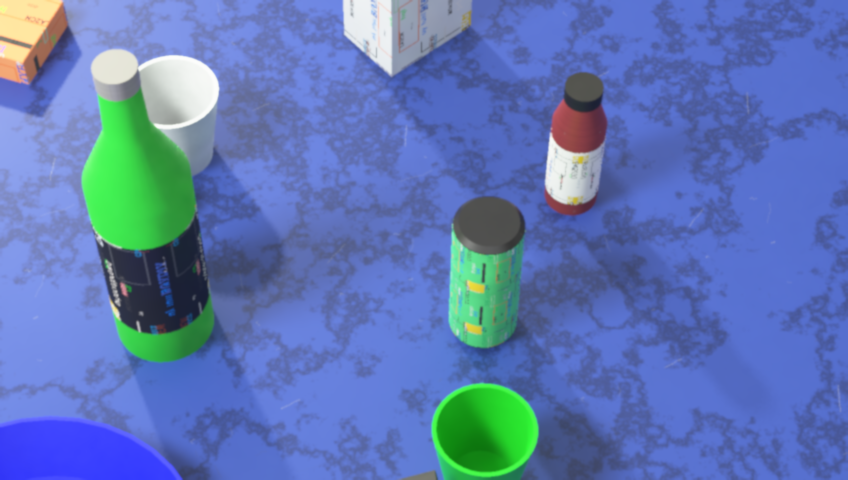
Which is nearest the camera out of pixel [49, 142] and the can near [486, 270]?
The can near [486, 270]
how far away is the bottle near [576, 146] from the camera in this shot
About 137 cm
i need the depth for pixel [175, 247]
About 125 cm
